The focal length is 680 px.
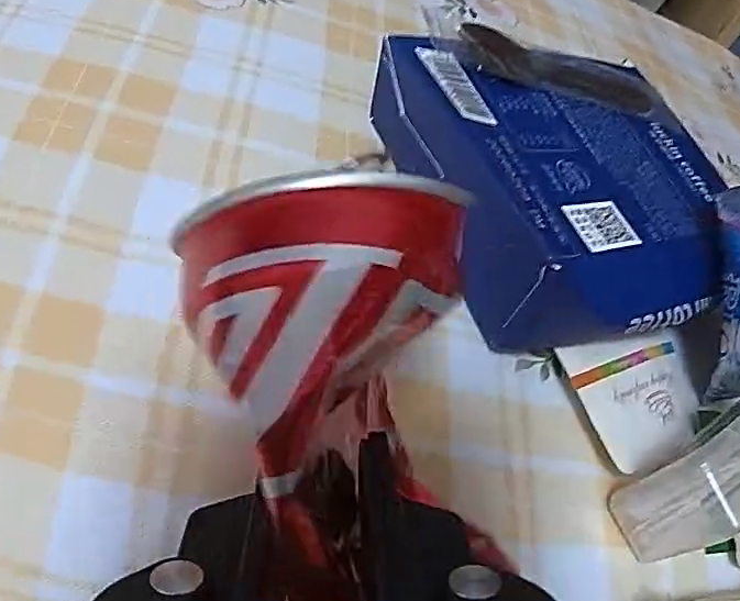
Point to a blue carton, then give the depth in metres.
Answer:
(558,195), 0.222 metres

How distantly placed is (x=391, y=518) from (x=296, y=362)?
0.085 ft

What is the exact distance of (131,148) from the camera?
0.213 metres

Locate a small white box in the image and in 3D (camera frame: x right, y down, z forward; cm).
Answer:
(634, 414), at (9.2, 4.0, 21.9)

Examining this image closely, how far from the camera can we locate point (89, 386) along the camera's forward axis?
6.46 inches

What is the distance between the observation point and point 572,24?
1.374ft

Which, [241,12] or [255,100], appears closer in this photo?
[255,100]

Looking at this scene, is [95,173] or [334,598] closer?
[334,598]

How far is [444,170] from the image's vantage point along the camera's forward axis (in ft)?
0.737

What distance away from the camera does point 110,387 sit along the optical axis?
0.166 m

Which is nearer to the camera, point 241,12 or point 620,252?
point 620,252

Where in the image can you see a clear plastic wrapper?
(733, 469)

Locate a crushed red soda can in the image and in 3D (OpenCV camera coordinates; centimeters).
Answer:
(316, 293), at (-0.7, -0.1, 8.4)

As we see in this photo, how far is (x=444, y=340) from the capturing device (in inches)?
8.63

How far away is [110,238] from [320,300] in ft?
0.428

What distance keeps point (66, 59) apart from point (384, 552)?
0.221 meters

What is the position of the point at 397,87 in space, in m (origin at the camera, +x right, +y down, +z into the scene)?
(0.010, -0.076, 0.233)

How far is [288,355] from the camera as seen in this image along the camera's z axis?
0.084 meters

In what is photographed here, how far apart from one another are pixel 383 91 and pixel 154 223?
100 millimetres

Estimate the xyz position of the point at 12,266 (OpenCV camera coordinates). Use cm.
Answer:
(-10.1, -0.9, 17.3)

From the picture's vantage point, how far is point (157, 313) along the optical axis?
7.25 inches
